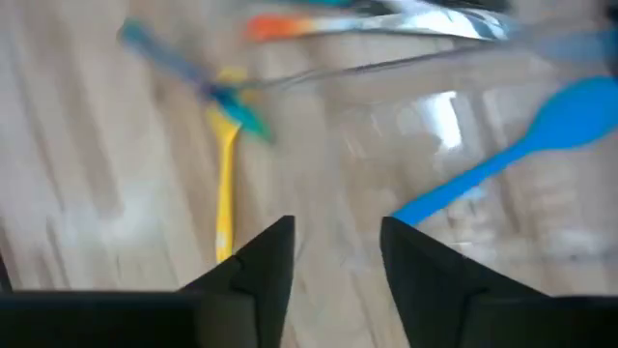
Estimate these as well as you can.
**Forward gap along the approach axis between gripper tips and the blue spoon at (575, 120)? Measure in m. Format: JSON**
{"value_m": 0.143}

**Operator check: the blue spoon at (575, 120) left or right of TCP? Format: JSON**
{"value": "right"}

